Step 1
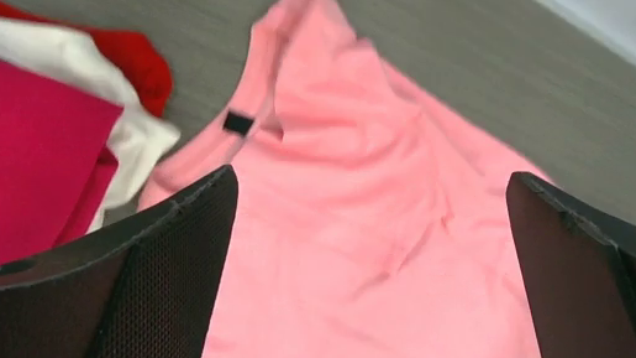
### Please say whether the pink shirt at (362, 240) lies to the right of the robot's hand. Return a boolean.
False

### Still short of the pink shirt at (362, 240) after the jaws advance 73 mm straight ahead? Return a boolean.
True

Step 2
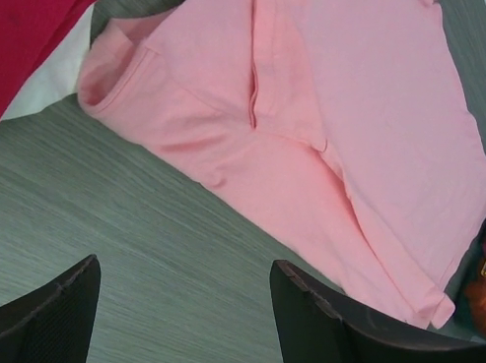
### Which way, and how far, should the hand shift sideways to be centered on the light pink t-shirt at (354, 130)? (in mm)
Should be 167 mm to the right.

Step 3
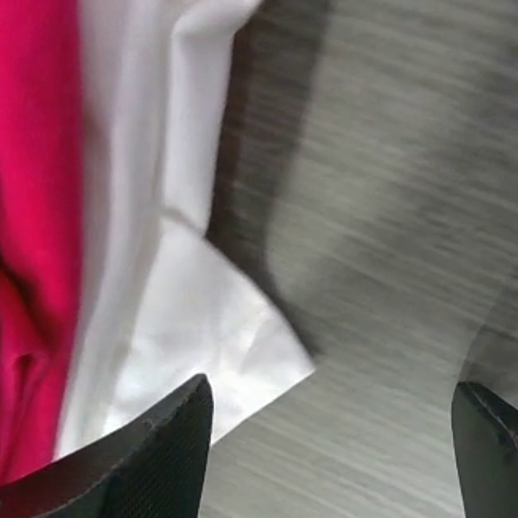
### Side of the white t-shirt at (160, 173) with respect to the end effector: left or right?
The answer is left.

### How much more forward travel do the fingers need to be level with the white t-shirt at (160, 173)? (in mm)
Approximately 18 mm.

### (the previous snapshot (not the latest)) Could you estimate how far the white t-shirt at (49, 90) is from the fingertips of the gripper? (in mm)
136 mm away.

